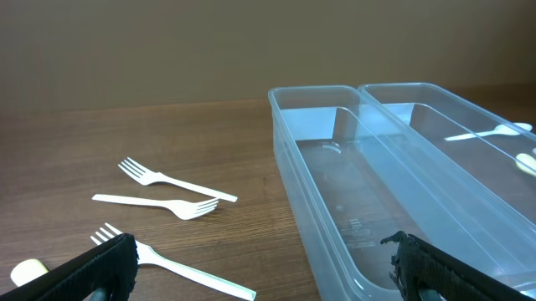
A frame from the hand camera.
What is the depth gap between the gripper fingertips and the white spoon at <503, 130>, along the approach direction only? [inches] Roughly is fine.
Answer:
9 inches
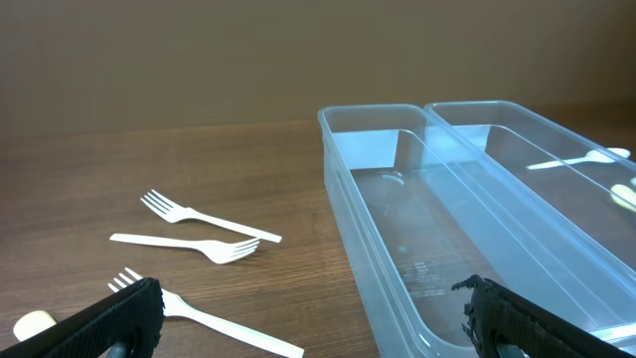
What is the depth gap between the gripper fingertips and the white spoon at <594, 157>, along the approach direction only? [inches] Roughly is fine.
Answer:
9 inches
